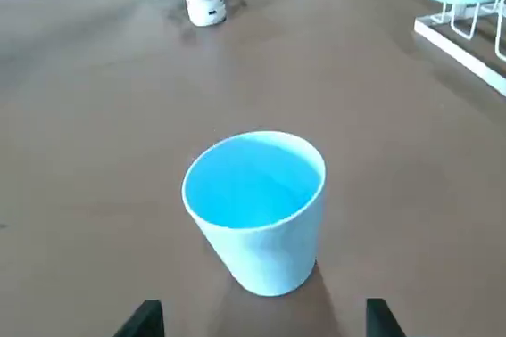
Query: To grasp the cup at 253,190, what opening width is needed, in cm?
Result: 7.3 cm.
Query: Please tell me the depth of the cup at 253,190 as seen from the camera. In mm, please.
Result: 230 mm.
